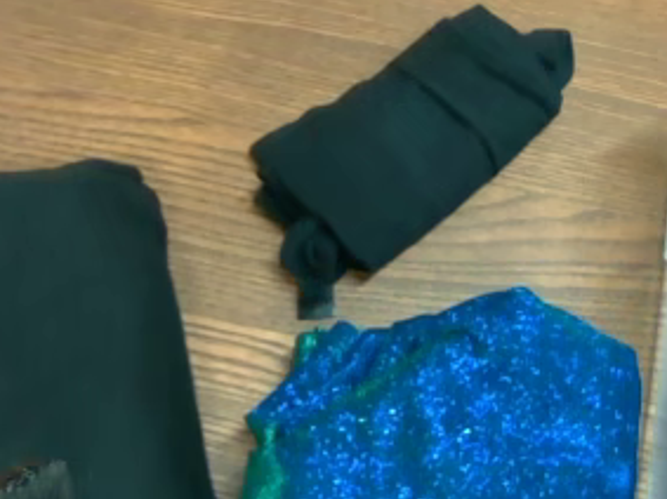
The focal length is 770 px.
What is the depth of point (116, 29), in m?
0.487
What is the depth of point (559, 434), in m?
0.348
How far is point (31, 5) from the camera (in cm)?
48.6
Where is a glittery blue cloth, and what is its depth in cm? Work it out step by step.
Position in the image: (439, 488)
Opposite edges: (249, 472), (638, 470)
Size in the image = √((638 − 249)² + (472 − 470)²) = 389 px
Actual size ≈ 17.6 cm
Depth = focal length × actual size / size in the image = 770 × 17.6 / 389 = 34.8 cm
